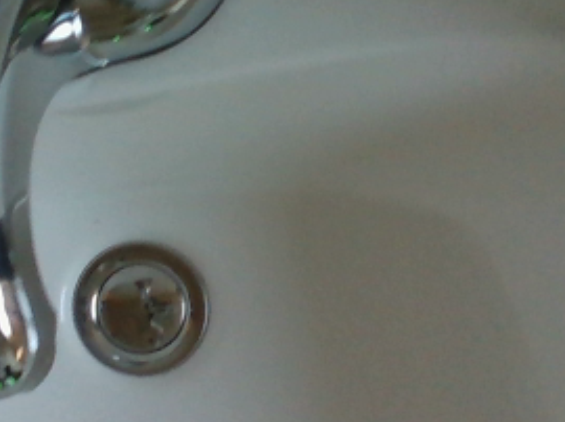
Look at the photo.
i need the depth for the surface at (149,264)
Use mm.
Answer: I'd estimate 362 mm.
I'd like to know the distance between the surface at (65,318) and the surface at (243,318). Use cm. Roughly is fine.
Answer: Somewhere around 5 cm.
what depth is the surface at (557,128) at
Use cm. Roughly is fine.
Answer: Looks like 35 cm.
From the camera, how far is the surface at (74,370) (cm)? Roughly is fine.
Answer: I'd estimate 36 cm.
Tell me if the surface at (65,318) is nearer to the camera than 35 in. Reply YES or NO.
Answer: YES
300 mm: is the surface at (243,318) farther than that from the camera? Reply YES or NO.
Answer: YES
